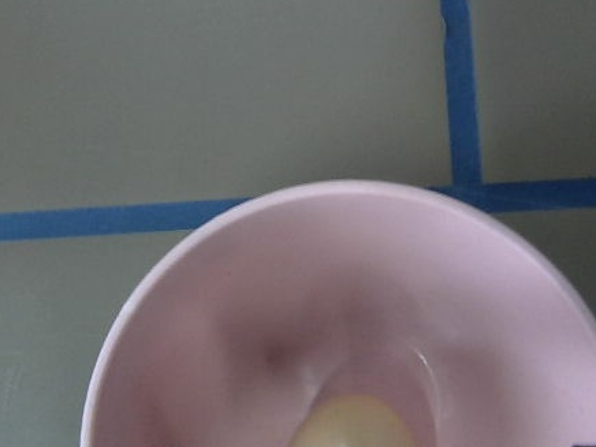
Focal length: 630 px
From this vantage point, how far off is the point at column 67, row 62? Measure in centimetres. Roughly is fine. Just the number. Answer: 22
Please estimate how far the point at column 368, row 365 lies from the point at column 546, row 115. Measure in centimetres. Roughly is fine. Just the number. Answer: 10
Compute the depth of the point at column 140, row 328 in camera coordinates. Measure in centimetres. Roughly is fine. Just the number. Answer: 16
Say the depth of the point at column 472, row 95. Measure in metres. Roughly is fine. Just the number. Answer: 0.21
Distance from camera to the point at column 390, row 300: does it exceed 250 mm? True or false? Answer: False
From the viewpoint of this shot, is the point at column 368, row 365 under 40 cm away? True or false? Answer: True
